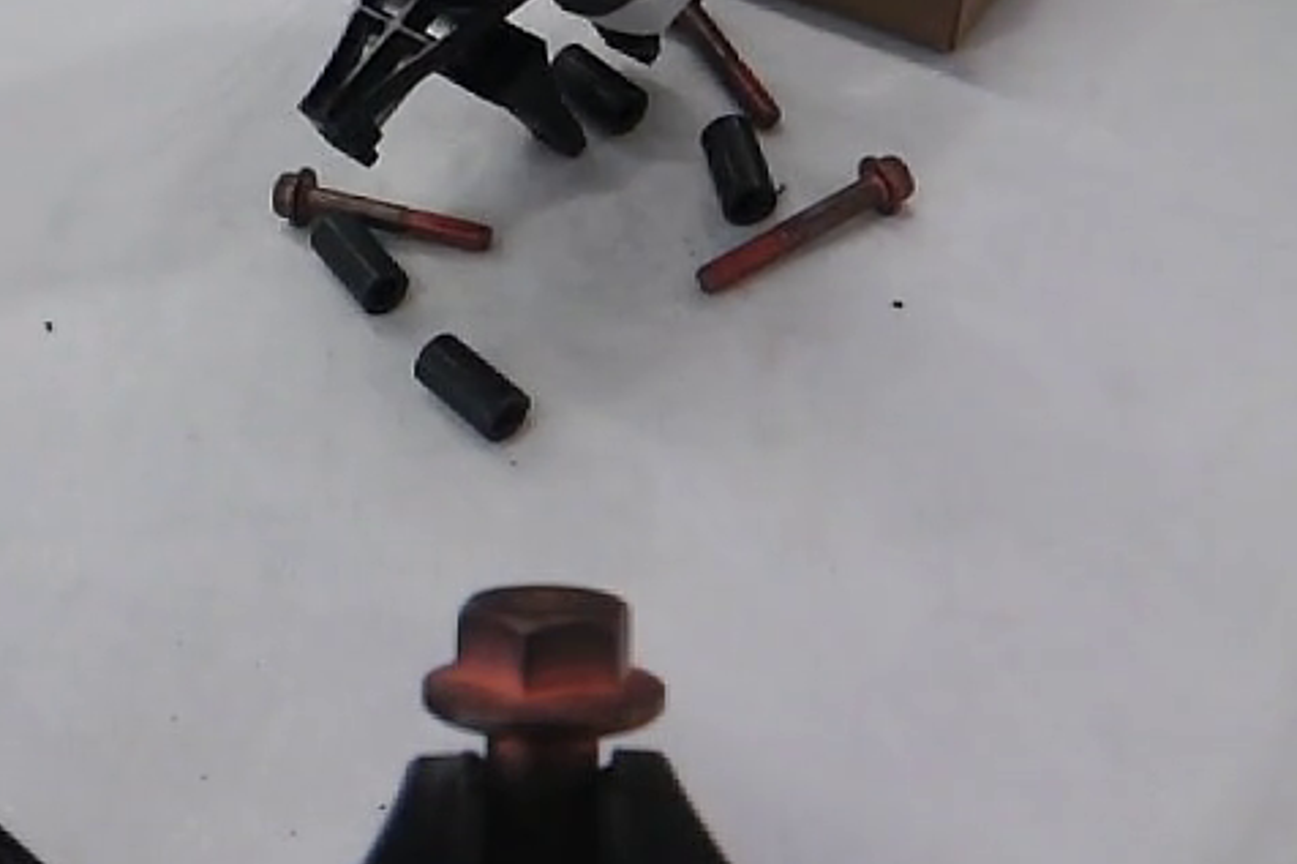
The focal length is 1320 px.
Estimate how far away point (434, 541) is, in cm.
38.0
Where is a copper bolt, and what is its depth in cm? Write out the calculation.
Pixel: (295, 197)
Opposite edges: (272, 192), (485, 225)
Span in pixels = sqrt((485 - 272)**2 + (225 - 192)**2) = 216 px
Physical span ~ 7.3 cm
Depth = focal length * physical span / span in pixels = 1320 * 7.3 / 216 = 44.6 cm
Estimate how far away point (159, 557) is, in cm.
38.7
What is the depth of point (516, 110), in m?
0.423
